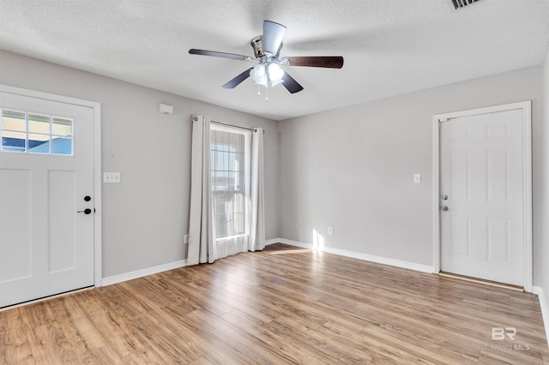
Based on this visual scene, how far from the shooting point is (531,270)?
2.85 m

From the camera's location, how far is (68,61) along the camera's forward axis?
2738 mm

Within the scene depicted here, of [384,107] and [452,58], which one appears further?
[384,107]

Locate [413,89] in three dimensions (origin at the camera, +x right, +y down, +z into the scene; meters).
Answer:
(1.86, -1.25, 3.56)

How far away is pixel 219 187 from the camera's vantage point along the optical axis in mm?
4348

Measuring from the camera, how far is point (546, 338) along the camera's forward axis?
6.68 ft

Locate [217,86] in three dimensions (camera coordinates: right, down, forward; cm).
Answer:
(-74, -125, 347)

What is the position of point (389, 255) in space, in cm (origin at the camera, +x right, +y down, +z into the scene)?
(168, 107, 389)

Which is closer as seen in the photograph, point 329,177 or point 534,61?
point 534,61

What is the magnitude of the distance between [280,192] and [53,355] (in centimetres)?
400

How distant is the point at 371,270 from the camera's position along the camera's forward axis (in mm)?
3646

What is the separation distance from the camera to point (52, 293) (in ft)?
9.09

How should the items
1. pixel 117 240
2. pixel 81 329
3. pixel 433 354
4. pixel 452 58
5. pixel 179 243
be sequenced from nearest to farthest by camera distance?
pixel 433 354
pixel 81 329
pixel 452 58
pixel 117 240
pixel 179 243

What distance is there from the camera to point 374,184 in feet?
13.3

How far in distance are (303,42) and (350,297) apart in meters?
2.54

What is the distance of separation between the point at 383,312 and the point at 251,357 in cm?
132

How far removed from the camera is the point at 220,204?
4375 millimetres

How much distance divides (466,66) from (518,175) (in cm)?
133

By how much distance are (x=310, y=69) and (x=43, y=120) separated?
2845 millimetres

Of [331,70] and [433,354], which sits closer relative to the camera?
[433,354]

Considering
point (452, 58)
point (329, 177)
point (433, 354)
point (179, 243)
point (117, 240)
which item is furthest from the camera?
point (329, 177)

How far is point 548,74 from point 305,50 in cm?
210

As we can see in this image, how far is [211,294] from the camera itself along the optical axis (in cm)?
286
